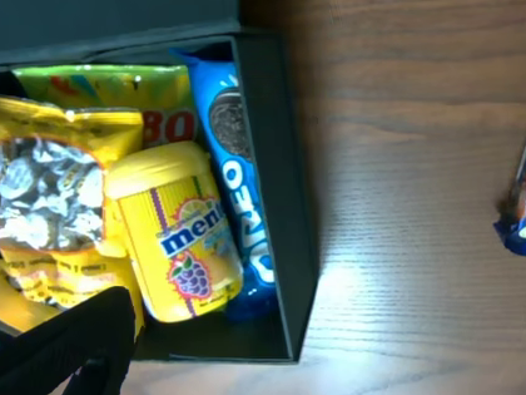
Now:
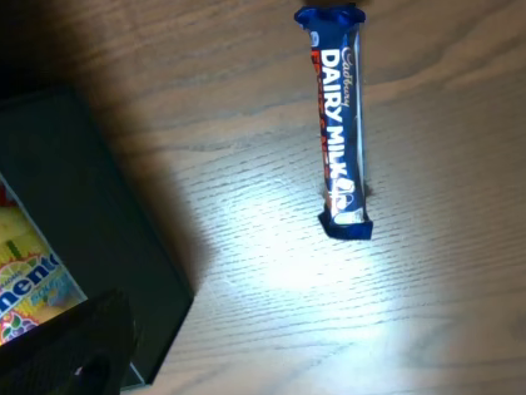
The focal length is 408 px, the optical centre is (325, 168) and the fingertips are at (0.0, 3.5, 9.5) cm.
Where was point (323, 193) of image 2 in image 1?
[503, 202]
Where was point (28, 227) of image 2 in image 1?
[207, 167]
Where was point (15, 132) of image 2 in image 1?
[256, 62]
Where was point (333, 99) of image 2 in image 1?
out of view
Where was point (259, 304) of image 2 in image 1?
[384, 303]
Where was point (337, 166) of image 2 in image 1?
out of view
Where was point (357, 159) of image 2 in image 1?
out of view
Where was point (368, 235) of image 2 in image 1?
out of view
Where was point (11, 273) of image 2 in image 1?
[192, 211]
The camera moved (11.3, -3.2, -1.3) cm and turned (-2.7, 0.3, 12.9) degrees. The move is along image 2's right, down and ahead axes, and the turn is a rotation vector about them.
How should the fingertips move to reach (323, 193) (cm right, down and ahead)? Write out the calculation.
Same point in image 1: (503, 202)
Lens distortion: small
Corrected for the turn = (503, 202) rotated by (2.7, -0.3, -12.9) degrees = (501, 143)
Shift in x = 501 − 323 = 178 px
Pixels from centre = 501 − 325 = 176 px
Depth = (focal length × move right − pixels from centre × move ahead) / shift = (408 × 11.3 − 176 × (-1.3)) / 178 = (4610.4 − (-228.8)) / 178 = 4839.2 / 178 = 27.2 cm
Right of the camera = (x − centre x) × depth / focal length = (323 − 325) × 27.2 / 408 = -0.1 cm
Down from the camera = (y − centre y) × depth / focal length = (193 − 168) × 27.2 / 408 = 1.7 cm
Offset = (right, down, depth) − fingertips = (-0.1, 1.7, 27.2) − (0.0, 3.5, 9.5) = (-0.1, -1.8, 17.7) cm
Between the fingers? no
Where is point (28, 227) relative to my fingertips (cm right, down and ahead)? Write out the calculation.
Same point in image 1: (207, 167)
Lens distortion: small
Corrected for the turn = (207, 167) rotated by (2.7, -0.3, -12.9) degrees = (205, 175)
Shift in x = 205 − 28 = 177 px
Pixels from centre = 205 − 325 = -120 px
Depth = (focal length × move right − pixels from centre × move ahead) / shift = (408 × 11.3 − (-120) × (-1.3)) / 177 = (4610.4 − 156) / 177 = 4454.4 / 177 = 25.2 cm
Right of the camera ≈ -18.7 cm
Down from the camera ≈ 3.7 cm
Offset = (right, down, depth) − fingertips = (-18.7, 3.7, 25.2) − (0.0, 3.5, 9.5) = (-18.7, 0.2, 15.7) cm
Between the fingers? no
